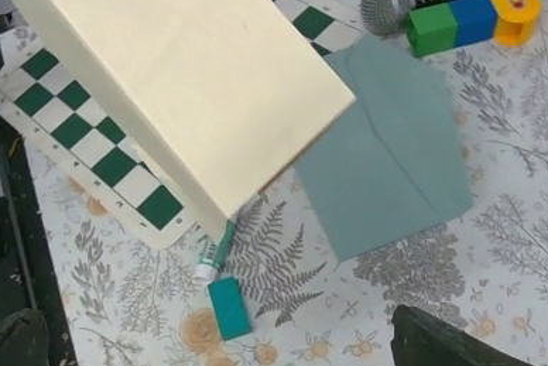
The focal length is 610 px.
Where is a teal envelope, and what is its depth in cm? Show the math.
Location: (380, 168)
Endpoints: (296, 170), (452, 111)
Apparent size = √((452 - 296)² + (170 - 111)²) = 167 px
Actual size ≈ 15.2 cm
Depth = focal length · actual size / apparent size = 610 · 15.2 / 167 = 55.5 cm
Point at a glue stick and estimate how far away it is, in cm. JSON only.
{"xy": [205, 276], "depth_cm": 53.3}
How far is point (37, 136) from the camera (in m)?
0.659
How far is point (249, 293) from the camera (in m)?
0.531
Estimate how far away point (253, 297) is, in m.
0.529
